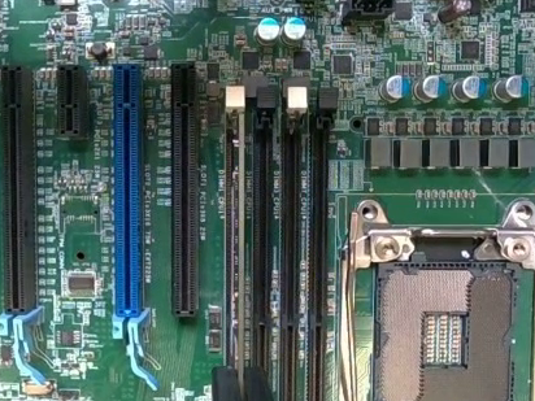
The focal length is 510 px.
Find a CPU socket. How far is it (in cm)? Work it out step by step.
Pixel: (447, 331)
Edge pixels: (375, 338), (509, 342)
Apparent size = √((509 - 375)² + (342 - 338)²) = 134 px
True size ≈ 4.9 cm
Depth = focal length × true size / apparent size = 510 × 4.9 / 134 = 18.6 cm
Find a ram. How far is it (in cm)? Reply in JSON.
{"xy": [235, 239], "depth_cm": 19.1}
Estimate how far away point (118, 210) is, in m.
0.185
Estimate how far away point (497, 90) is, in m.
0.184
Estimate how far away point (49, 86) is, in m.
0.192
